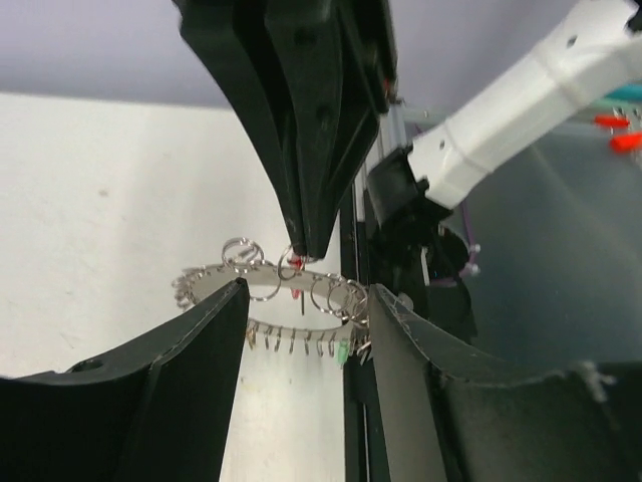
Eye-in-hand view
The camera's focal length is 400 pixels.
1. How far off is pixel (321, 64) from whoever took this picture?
5.3 inches
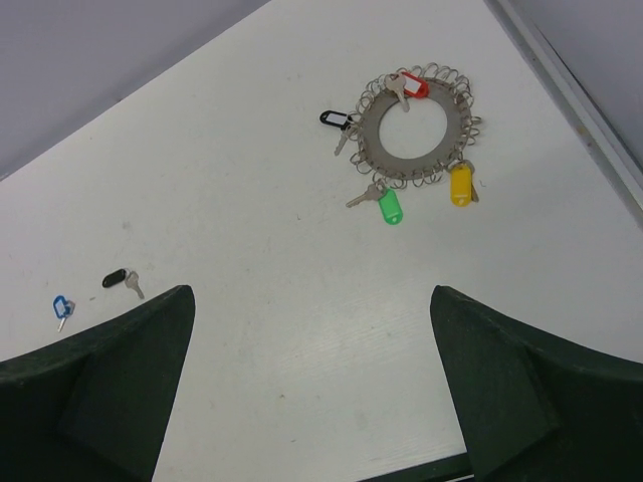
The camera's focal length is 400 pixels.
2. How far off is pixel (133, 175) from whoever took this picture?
26.4 inches
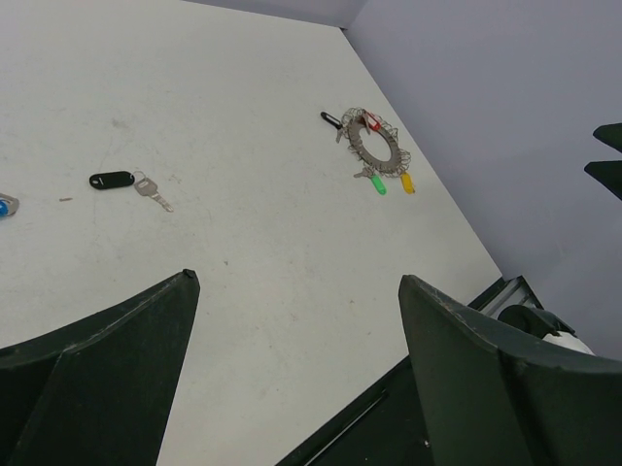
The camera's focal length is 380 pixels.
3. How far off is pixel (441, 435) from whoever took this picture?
4.0 inches
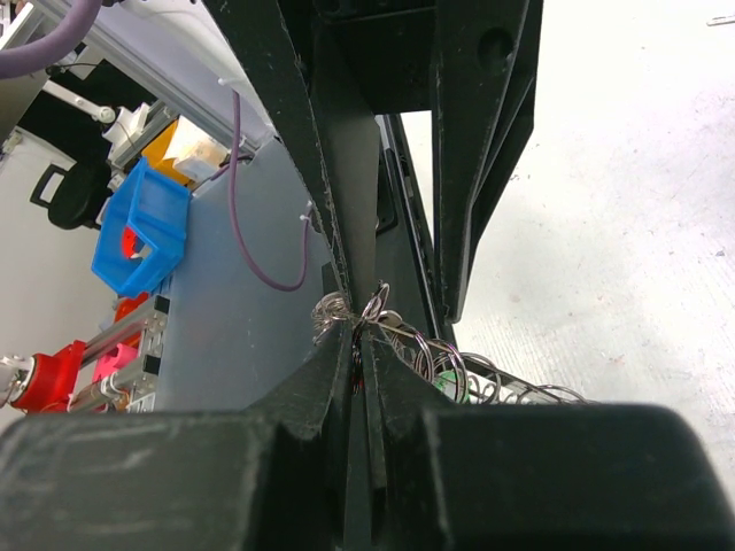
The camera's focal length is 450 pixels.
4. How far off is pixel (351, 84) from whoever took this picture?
5.6 inches
